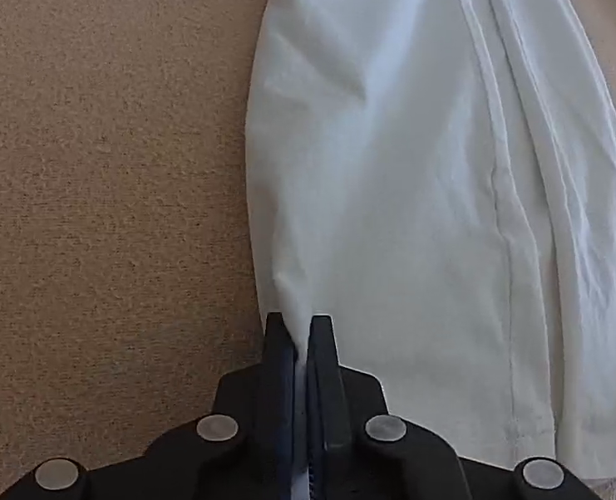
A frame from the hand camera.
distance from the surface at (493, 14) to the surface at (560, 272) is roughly 14.3cm
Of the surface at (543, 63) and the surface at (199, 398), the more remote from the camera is the surface at (543, 63).
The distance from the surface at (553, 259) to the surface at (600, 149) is 8.8cm.
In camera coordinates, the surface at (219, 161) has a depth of 14.3cm.
